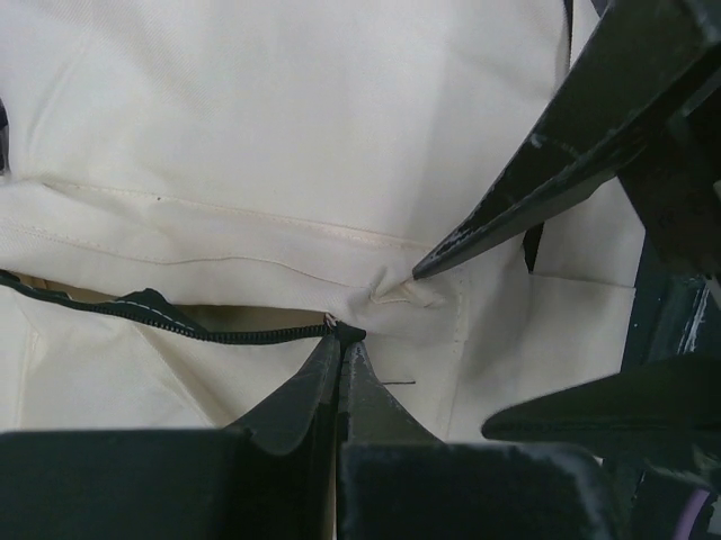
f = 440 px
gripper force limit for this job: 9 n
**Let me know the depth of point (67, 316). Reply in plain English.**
The range from the camera to point (67, 316) is 20.5 centimetres.

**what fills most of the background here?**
it's mostly pale, off-white fabric with stitched seams.

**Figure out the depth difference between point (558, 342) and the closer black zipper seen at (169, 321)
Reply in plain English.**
Relative to the black zipper seen at (169, 321), point (558, 342) is further back by 2.8 centimetres.

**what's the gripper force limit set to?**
9 n

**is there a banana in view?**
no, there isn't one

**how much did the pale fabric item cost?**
i can't tell its price from a photo.

